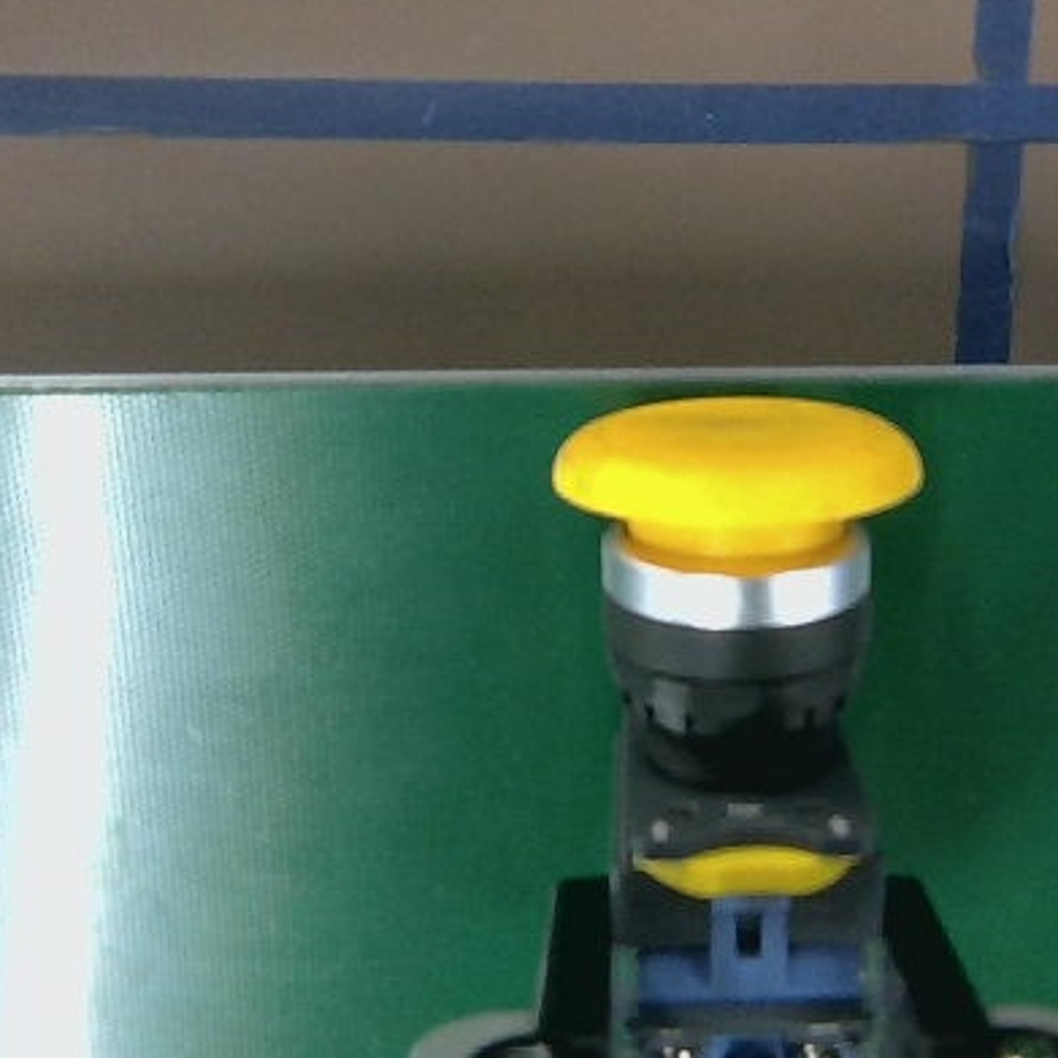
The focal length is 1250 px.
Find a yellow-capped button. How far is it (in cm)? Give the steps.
Position in the image: (742, 485)
Endpoints: (556, 483), (921, 483)
Size in pixels = 921 - 556 = 365 px
True size: about 4.2 cm
Depth = focal length * true size / size in pixels = 1250 * 4.2 / 365 = 14.4 cm
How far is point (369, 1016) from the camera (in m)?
0.170
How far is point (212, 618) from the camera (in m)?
0.159
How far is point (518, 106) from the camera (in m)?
0.216
